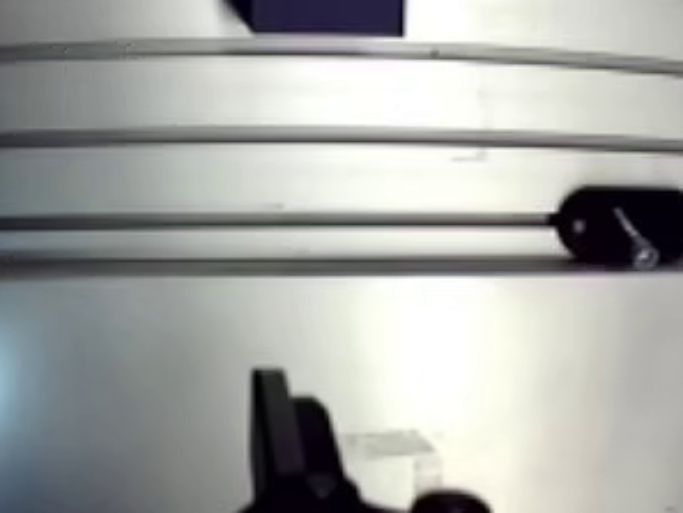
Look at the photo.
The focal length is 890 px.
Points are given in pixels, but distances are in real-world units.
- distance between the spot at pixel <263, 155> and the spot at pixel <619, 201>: 223mm
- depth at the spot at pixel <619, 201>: 534mm
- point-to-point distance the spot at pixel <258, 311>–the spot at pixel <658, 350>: 273mm
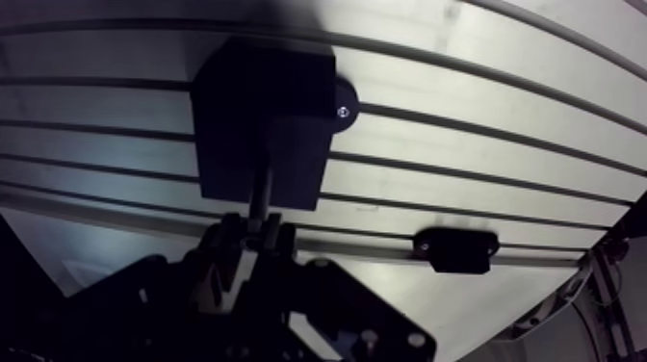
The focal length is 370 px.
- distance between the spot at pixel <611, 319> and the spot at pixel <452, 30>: 2079mm
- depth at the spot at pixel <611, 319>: 1431mm
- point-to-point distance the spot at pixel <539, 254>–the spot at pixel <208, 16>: 450mm
